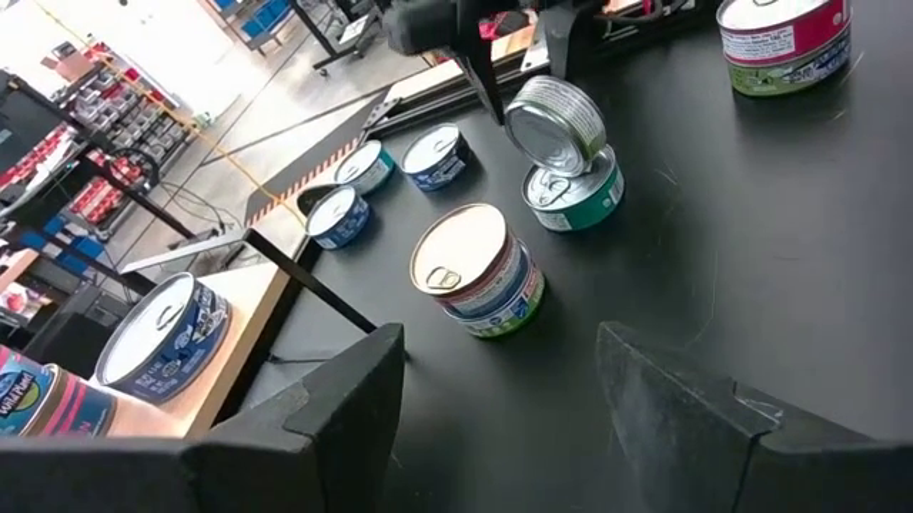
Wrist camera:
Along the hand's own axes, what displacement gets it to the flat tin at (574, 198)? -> right 83 mm, then down 27 mm, then forward 281 mm
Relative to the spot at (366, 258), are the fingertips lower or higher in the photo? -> lower
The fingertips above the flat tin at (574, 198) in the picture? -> no
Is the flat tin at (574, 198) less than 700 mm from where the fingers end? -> yes
